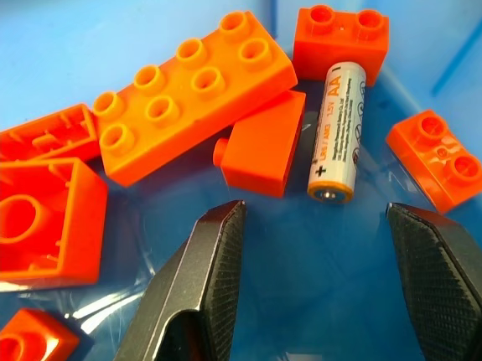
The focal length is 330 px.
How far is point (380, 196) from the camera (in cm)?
11.2
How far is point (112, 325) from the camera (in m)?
0.097
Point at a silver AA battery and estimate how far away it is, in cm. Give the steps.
Pixel: (335, 132)
Edges: (317, 127), (361, 134)
Size in the image = sqrt((361 - 317)^2 + (134 - 127)^2) = 45 px
Actual size: about 1.4 cm
Depth = focal length * actual size / size in the image = 330 * 1.4 / 45 = 10.3 cm
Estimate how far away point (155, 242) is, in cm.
10.6
